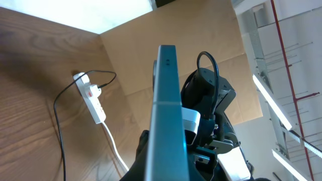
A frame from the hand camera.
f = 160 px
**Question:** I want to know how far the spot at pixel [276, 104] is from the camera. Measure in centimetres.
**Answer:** About 296.1 centimetres

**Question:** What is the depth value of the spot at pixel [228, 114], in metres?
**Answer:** About 1.034 metres

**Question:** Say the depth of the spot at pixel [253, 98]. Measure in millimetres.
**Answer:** About 989 millimetres

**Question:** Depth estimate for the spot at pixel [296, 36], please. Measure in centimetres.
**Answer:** About 280.5 centimetres

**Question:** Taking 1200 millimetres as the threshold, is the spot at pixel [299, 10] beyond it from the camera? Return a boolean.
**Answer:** True

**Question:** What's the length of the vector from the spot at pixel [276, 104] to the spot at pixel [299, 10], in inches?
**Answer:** About 62.7 inches

